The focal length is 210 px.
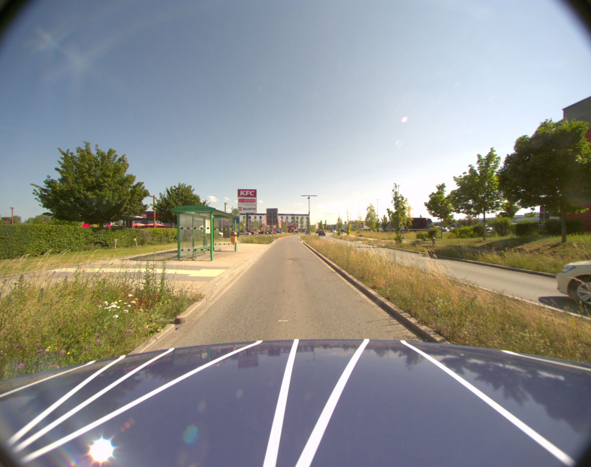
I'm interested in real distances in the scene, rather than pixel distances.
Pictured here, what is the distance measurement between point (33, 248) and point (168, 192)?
1445cm

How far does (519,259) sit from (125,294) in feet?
44.1

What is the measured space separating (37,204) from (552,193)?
30.5 meters

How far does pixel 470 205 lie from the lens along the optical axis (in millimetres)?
18715

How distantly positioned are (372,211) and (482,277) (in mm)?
39294

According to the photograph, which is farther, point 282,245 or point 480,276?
point 282,245

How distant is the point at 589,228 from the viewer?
17020 mm

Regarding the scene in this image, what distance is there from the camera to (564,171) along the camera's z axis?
38.7ft

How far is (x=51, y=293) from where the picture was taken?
144 inches

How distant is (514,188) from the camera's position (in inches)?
577

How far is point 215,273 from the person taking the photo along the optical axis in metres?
7.76

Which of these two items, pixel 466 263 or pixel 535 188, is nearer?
pixel 466 263

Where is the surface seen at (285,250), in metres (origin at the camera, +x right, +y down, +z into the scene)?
(-1.00, 1.22, 17.86)

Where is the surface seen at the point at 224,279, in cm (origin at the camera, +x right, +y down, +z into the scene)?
(-239, 144, 682)

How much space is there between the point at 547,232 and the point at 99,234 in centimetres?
3444

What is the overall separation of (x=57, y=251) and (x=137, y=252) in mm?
3163

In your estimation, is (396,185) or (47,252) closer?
(47,252)

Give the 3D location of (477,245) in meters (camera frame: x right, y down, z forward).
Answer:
(15.73, 0.82, 18.01)

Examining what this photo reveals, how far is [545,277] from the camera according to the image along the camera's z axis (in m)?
7.36

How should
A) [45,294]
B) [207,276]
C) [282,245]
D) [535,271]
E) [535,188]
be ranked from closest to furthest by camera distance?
[45,294] → [207,276] → [535,271] → [535,188] → [282,245]

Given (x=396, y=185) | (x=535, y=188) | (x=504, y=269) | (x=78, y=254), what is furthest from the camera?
(x=396, y=185)

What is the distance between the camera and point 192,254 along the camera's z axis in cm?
954

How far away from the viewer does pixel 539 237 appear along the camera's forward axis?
57.5ft
